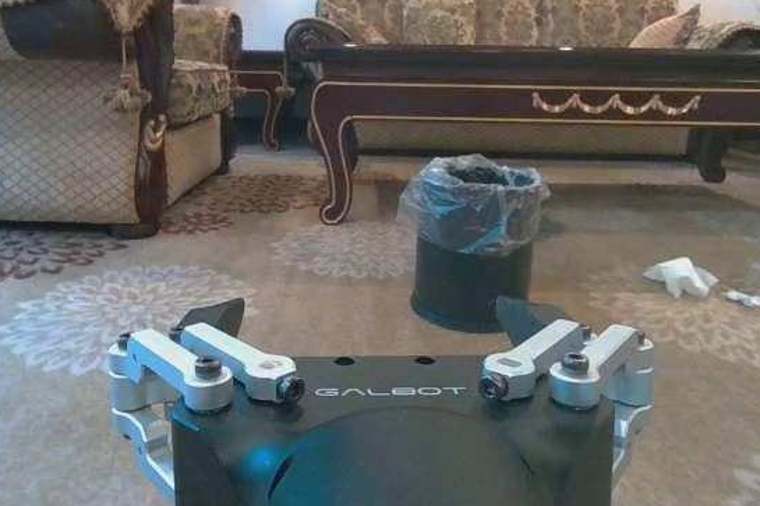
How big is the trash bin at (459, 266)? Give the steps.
Actual size ≈ 34.2 cm
Opposite edges: (447, 326), (482, 157)
Size in pixels = √((482 - 447)² + (326 - 157)²) = 173 px
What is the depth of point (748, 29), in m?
2.516
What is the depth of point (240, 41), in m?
2.360
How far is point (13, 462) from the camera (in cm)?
63.8
